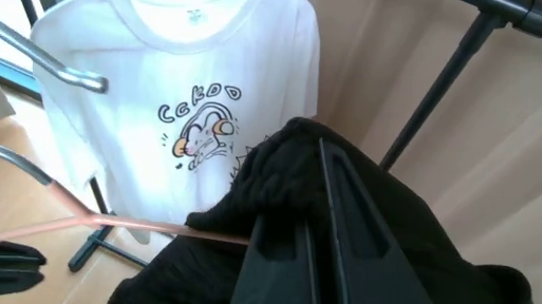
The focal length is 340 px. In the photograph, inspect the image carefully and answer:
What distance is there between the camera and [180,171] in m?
0.76

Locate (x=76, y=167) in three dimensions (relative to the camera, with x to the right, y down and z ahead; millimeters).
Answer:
(-339, 27, 606)

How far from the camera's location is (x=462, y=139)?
0.73 metres

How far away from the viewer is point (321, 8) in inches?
26.30

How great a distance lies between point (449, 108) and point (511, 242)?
1.470 ft

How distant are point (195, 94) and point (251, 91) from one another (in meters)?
0.11

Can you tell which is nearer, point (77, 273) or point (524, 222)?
point (524, 222)

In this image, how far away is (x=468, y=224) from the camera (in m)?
0.89

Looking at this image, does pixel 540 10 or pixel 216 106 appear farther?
pixel 216 106

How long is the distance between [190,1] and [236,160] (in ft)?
1.31

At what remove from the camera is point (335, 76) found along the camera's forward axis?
2.620 ft

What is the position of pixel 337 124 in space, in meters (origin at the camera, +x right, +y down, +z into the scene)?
(0.171, -0.072, 0.882)

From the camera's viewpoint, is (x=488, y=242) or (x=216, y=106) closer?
(x=216, y=106)

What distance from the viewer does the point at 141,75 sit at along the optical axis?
56.2 cm

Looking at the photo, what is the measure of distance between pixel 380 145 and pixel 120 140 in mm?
557

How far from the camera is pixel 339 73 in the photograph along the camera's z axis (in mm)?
792

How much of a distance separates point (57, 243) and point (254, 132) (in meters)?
1.01

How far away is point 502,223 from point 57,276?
4.662 ft

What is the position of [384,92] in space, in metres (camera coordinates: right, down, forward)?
(0.236, -0.125, 0.716)

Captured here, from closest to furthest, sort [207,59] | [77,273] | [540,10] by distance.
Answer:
[540,10] < [207,59] < [77,273]

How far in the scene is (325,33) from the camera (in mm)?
704

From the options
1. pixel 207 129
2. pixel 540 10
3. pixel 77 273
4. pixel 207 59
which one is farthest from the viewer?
pixel 77 273

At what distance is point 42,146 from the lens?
4.996 feet
